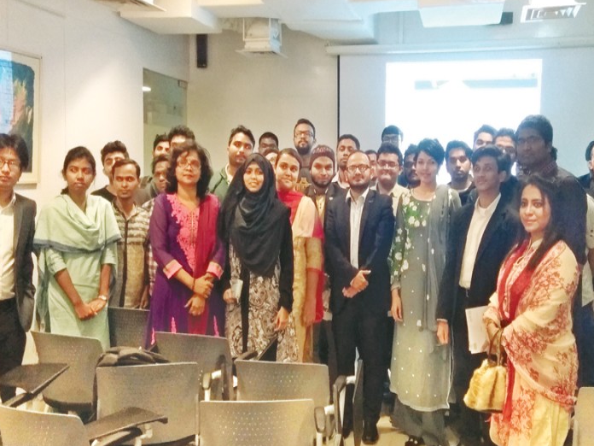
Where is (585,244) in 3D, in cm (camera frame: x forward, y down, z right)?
(254, 10, 128)

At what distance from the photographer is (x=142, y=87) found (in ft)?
19.8

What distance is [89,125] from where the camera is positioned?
5231mm

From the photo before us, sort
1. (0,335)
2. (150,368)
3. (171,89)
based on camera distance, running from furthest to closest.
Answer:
1. (171,89)
2. (0,335)
3. (150,368)

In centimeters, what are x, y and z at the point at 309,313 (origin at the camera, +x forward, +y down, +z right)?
(325, 50, 7)

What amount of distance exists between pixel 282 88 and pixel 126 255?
12.5 feet

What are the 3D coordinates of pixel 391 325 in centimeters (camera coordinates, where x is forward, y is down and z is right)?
(350, 61, 56)

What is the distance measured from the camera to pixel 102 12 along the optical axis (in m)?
5.31

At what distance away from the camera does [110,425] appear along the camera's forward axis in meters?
2.00

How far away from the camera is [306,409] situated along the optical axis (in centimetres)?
201

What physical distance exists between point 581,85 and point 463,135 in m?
1.24

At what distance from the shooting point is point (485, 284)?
2878 mm

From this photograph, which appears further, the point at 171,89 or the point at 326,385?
the point at 171,89

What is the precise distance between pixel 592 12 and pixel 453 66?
56.1 inches

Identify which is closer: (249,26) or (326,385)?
(326,385)

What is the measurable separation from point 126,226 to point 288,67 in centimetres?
378

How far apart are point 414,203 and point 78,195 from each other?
1.86 meters

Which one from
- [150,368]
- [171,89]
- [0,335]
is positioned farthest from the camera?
[171,89]

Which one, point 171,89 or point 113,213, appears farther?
point 171,89

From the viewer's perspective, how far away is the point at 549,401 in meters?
2.28

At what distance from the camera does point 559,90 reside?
225 inches

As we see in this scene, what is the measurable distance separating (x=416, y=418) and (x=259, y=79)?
458 cm

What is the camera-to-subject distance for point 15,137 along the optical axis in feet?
10.2
